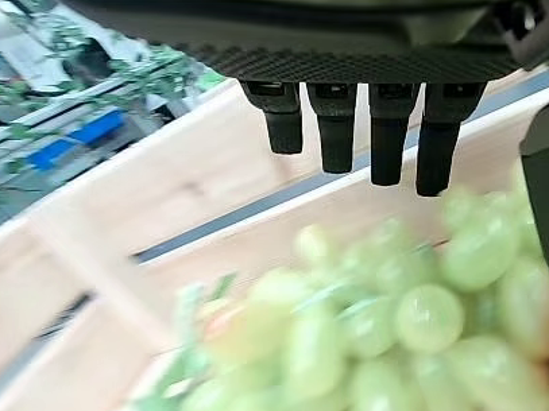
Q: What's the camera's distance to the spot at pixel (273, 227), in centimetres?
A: It's about 26.7 centimetres away.
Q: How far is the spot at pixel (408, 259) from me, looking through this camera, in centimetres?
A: About 14.9 centimetres.
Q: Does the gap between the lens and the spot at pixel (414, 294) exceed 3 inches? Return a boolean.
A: true
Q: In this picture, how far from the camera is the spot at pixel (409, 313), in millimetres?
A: The camera is 127 millimetres from the spot at pixel (409, 313).
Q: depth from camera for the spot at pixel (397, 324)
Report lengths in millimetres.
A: Approximately 128 millimetres.
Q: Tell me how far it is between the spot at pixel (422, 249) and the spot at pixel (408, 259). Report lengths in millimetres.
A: Roughly 8 millimetres in a straight line.
